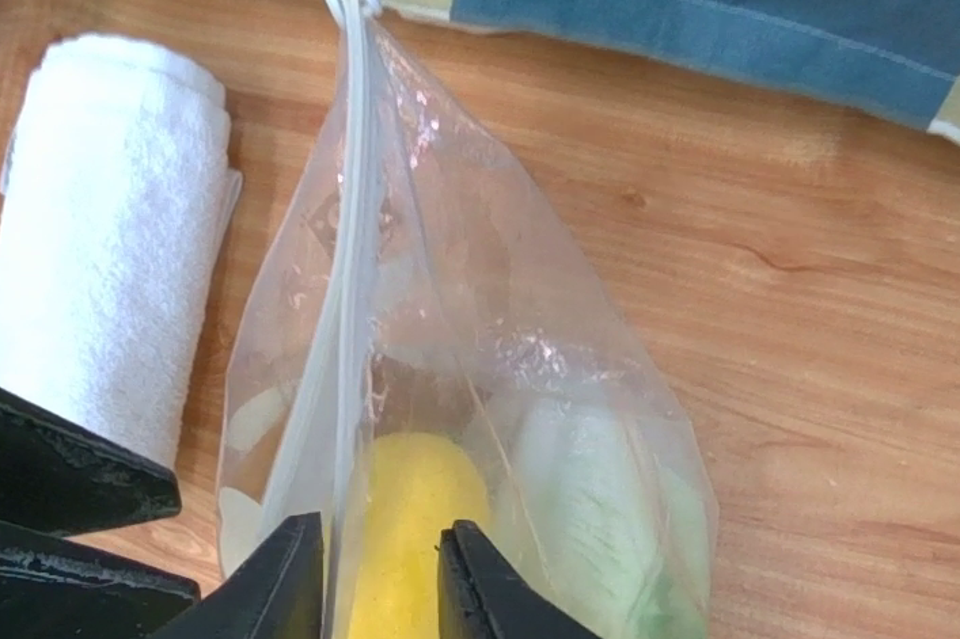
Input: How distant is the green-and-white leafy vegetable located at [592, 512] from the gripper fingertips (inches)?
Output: Approximately 5.6 inches
